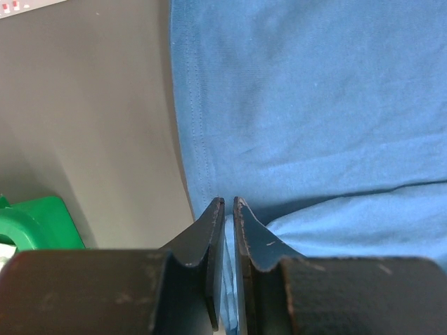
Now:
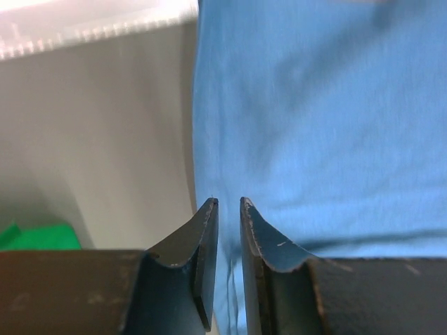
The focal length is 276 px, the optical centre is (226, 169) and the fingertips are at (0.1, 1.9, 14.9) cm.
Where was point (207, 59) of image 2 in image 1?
[183, 14]
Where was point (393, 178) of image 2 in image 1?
[378, 128]
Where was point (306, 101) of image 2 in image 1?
[283, 48]
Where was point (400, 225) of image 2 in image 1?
[387, 176]
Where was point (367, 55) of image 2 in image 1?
out of view
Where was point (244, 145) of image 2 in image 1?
[226, 100]
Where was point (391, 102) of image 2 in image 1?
[369, 48]
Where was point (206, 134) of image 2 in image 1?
[187, 90]
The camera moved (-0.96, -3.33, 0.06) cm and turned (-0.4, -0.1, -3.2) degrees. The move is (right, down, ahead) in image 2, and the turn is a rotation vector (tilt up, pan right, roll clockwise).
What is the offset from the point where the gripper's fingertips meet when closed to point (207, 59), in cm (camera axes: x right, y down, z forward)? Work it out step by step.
In image 1: (183, 14)
Lens distortion: small
Without the rotation = (183, 14) rotated by (0.4, 0.1, 3.2) degrees = (192, 9)
Disparity in y = 9 - 59 = -50 px
Pixels from centre = 9 - 169 = -160 px
Depth = (focal length × move down - pixels from centre × move ahead) / disparity = (276 × (-3.33) - (-160) × 0.06) / (-50) = (-919.08 - (-9.6)) / (-50) = -909.48 / (-50) = 18.2 cm
Right of the camera = (x - centre x) × depth / focal length = (207 - 226) × 18.2 / 276 = -1.3 cm
Down from the camera = (y - centre y) × depth / focal length = (59 - 169) × 18.2 / 276 = -7.3 cm
From the fingertips = (right, down, depth) - fingertips = (-1.3, -7.3, 18.2) - (0.1, 1.9, 14.9) = (-1.4, -9.2, 3.3) cm
Between the fingers? no
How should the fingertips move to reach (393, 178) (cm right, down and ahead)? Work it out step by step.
In image 1: (378, 128)
Lens distortion: small
Without the rotation = (378, 128) rotated by (0.4, 0.1, 3.2) degrees = (381, 135)
Disparity in y = 135 - 178 = -43 px
Pixels from centre = 135 - 169 = -34 px
Depth = (focal length × move down - pixels from centre × move ahead) / disparity = (276 × (-3.33) - (-34) × 0.06) / (-43) = (-919.08 - (-2.04)) / (-43) = -917.04 / (-43) = 21.3 cm
Right of the camera ≈ 13.1 cm
Down from the camera ≈ 0.8 cm
From the fingertips = (right, down, depth) - fingertips = (13.1, 0.8, 21.3) - (0.1, 1.9, 14.9) = (13.0, -1.1, 6.4) cm
Between the fingers? no
